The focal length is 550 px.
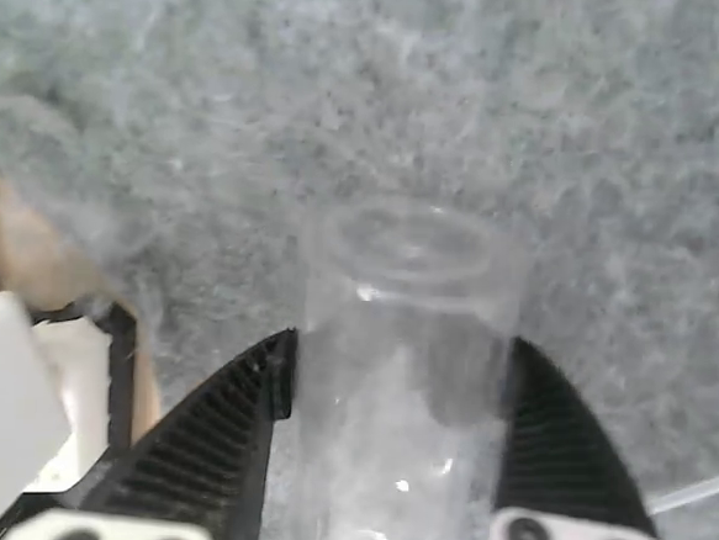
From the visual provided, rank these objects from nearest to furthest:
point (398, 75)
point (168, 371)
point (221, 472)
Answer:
point (221, 472) → point (398, 75) → point (168, 371)

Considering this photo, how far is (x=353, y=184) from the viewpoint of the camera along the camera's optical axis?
126mm

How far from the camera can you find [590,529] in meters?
0.08

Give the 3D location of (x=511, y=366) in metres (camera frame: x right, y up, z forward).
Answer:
(0.033, -0.021, 0.122)

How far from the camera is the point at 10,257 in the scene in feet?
0.52

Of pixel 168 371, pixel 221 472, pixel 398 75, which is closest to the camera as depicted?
pixel 221 472

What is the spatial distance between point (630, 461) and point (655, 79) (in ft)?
0.32

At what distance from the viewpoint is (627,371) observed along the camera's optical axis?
0.13m

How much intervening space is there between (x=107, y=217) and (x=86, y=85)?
1.30 inches

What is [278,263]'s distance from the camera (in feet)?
0.46

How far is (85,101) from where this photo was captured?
131 mm

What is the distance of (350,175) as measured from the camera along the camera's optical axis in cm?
12.5

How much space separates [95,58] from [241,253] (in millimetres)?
55

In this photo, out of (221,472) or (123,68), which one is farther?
(123,68)

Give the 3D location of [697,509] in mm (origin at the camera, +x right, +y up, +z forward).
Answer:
(89, -63, 147)

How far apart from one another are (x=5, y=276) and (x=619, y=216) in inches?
6.43

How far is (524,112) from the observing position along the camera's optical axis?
0.11 m

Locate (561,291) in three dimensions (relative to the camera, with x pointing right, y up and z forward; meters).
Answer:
(0.046, -0.005, 0.127)

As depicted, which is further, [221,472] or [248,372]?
[248,372]

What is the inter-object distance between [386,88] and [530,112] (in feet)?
0.10

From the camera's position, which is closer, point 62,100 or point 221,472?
point 221,472

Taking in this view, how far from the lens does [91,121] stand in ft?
0.44
